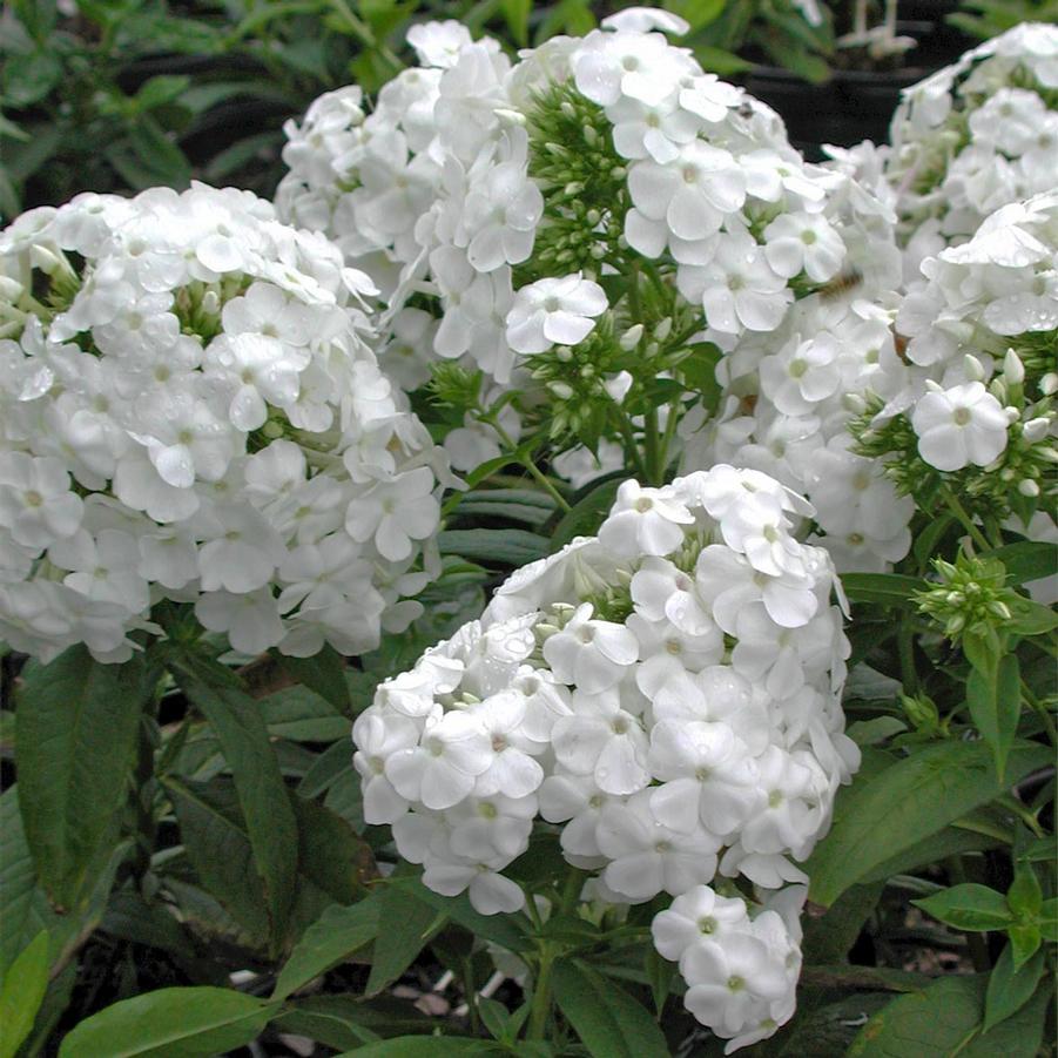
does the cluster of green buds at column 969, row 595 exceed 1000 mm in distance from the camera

No.

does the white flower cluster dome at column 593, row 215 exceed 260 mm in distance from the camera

Yes.

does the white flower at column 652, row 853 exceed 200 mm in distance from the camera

Yes.

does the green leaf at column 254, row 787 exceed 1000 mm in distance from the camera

No.

